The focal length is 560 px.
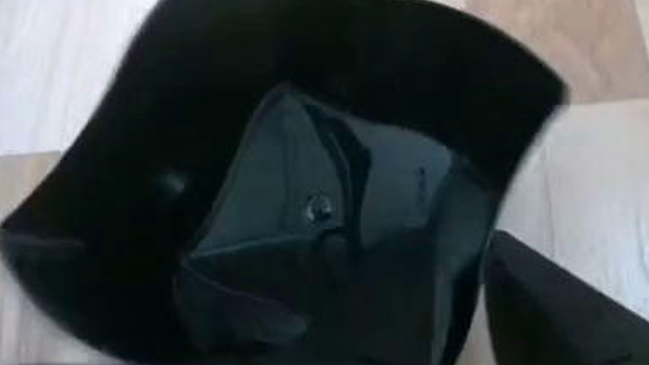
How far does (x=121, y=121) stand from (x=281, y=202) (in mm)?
43

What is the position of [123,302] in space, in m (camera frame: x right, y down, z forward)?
(-0.044, 0.026, 0.133)

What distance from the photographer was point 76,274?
0.137m

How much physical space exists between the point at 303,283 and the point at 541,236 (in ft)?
0.190

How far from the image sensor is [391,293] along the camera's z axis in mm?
77

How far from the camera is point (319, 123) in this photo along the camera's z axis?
0.436 ft

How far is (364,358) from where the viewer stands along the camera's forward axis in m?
0.060

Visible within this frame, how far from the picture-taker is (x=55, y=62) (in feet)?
0.598

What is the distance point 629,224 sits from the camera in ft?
0.414

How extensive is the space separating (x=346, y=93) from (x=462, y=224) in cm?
4.0

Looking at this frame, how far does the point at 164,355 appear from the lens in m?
0.128

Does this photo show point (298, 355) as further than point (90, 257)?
No

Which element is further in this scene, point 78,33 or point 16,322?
point 78,33

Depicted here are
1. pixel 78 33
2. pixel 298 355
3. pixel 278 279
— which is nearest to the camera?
pixel 298 355

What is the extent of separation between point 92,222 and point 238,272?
0.037 meters

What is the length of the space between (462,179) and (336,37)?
0.045 meters

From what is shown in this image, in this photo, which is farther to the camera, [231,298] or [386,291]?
[231,298]

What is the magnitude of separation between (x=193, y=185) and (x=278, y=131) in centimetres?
2.3

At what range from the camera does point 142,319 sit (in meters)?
0.131

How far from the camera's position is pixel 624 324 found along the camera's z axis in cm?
6.4

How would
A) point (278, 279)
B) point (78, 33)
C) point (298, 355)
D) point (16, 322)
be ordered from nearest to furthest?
1. point (298, 355)
2. point (278, 279)
3. point (16, 322)
4. point (78, 33)

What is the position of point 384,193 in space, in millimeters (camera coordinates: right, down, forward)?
(14, 2, 125)

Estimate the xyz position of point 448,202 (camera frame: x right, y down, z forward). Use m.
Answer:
(0.028, 0.004, 0.122)
